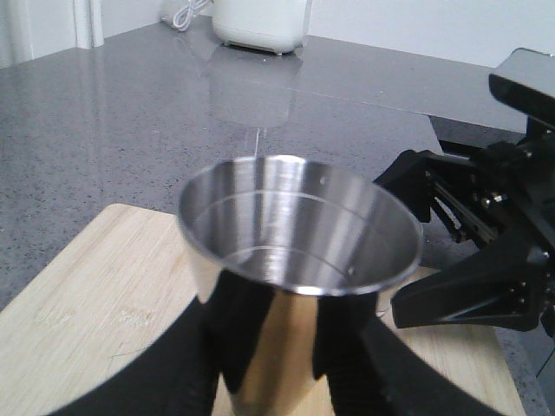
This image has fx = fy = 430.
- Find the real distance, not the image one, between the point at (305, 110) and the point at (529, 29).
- 838 millimeters.
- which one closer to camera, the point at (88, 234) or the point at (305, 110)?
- The point at (88, 234).
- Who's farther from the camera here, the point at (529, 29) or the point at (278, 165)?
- The point at (529, 29).
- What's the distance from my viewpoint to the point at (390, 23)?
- 1173 millimeters.
